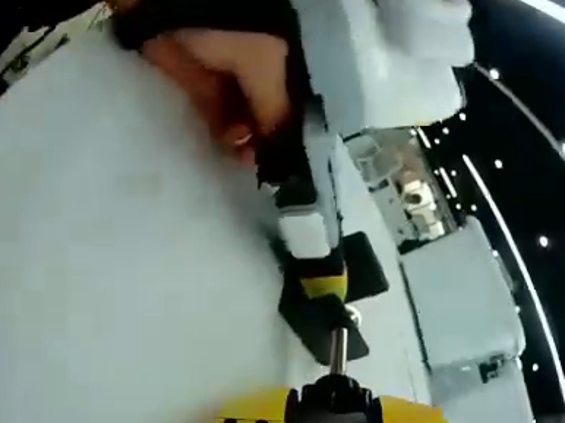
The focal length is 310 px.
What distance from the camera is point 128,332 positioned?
3.02 inches

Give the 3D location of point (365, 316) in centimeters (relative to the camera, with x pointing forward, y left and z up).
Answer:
(31.3, -8.8, -11.5)

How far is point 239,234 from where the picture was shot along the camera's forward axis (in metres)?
0.156

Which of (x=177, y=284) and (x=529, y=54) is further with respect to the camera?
(x=529, y=54)

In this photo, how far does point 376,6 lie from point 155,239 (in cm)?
12.4

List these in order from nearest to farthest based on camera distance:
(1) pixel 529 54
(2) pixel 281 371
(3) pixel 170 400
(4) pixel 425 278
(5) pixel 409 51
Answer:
(3) pixel 170 400 → (5) pixel 409 51 → (2) pixel 281 371 → (4) pixel 425 278 → (1) pixel 529 54

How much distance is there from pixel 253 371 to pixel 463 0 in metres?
0.182

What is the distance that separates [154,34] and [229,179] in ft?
0.288

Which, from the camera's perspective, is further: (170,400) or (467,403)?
(467,403)

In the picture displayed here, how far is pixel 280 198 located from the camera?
14.6cm

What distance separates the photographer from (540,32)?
1.964 metres

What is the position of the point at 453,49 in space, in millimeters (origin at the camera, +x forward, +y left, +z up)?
(97, -63, 67)

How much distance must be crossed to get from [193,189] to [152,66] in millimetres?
69

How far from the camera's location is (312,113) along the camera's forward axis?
0.413ft

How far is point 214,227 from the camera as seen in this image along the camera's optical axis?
140mm

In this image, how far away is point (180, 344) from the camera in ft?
0.302

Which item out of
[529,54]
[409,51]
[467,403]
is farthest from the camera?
[529,54]

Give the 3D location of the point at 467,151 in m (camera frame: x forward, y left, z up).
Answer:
(4.463, -3.055, 1.098)

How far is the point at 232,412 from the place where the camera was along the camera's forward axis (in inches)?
3.29

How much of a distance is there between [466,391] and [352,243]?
727mm

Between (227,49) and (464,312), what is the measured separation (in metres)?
0.831

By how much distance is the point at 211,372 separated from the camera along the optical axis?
0.098 m

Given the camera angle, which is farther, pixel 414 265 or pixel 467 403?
pixel 414 265
